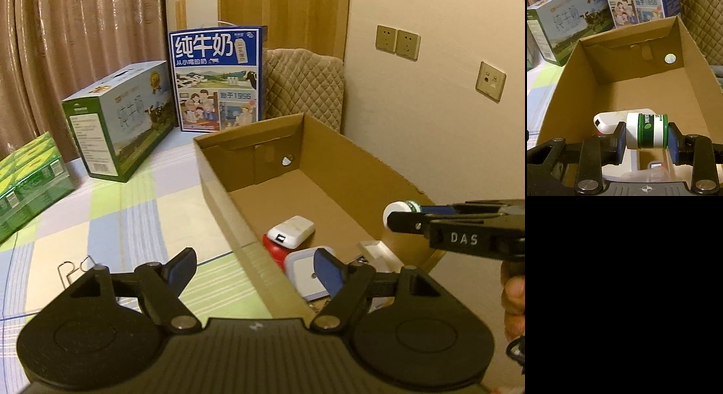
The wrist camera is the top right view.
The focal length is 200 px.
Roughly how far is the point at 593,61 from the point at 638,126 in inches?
12.87

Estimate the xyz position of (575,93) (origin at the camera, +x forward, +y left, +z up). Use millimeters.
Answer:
(350, 87, 8)

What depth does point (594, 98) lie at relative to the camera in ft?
1.419

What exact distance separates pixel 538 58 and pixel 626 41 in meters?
0.469

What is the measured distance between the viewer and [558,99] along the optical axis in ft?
0.940

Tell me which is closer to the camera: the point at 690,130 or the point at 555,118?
the point at 555,118

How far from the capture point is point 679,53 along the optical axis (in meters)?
0.423

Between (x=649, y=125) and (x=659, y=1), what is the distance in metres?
0.470

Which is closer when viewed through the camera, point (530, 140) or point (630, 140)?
point (630, 140)

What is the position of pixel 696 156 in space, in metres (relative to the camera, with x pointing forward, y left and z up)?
(0.076, -0.029, -0.024)

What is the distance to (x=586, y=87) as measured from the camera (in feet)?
1.335

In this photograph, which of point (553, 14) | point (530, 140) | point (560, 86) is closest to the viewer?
point (560, 86)

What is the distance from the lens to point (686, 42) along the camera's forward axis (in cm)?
34.6

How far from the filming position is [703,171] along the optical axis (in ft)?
0.215

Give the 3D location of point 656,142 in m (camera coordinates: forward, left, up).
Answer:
(0.133, -0.021, -0.030)

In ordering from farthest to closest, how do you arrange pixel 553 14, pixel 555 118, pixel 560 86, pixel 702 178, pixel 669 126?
pixel 553 14
pixel 560 86
pixel 555 118
pixel 669 126
pixel 702 178

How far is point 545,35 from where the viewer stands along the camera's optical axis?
541 mm

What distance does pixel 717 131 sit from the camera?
0.815 feet

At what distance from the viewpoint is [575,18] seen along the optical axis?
23.46 inches

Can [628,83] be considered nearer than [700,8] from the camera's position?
Yes

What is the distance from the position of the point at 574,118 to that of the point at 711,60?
23.53 inches

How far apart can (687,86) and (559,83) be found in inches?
9.97

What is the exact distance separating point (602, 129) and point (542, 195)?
9.50 inches
